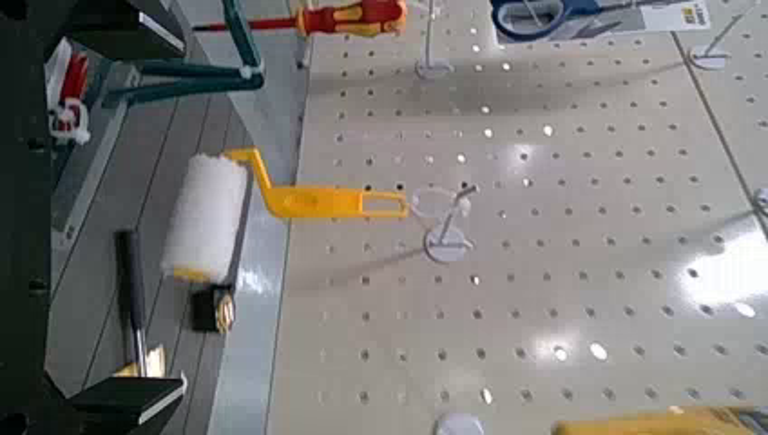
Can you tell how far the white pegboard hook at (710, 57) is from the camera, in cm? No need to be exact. 40cm
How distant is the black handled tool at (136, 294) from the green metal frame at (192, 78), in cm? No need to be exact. 34cm
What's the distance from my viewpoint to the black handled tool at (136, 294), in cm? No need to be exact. 52cm
